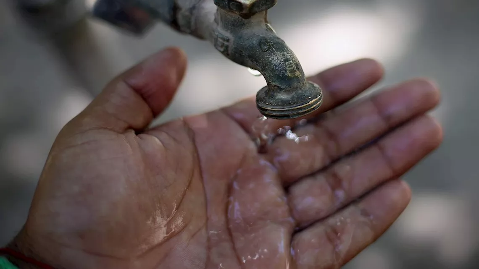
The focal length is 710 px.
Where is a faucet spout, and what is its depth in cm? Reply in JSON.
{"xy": [268, 62], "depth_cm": 32.3}
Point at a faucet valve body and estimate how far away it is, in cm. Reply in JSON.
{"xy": [251, 14], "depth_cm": 32.7}
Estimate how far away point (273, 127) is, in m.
0.431
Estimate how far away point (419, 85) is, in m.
0.445
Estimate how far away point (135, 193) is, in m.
0.350
